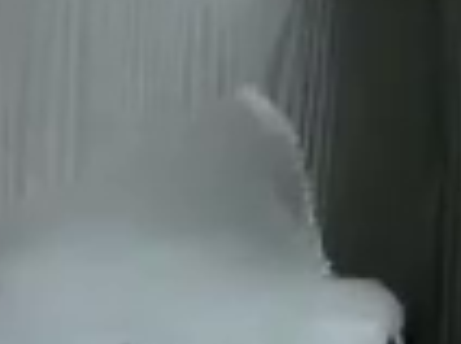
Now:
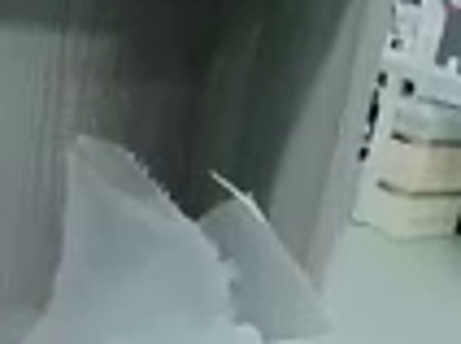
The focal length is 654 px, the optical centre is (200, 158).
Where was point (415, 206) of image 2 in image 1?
out of view
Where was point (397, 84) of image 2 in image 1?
out of view
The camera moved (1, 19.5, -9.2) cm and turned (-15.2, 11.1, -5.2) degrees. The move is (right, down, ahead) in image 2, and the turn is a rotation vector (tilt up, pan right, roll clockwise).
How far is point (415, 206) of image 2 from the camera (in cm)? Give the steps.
Same point in image 1: out of view, so can't triangulate
Depth ≈ 267.1 cm
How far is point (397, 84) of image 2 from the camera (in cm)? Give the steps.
Same point in image 1: out of view, so can't triangulate
Depth ≈ 267.7 cm
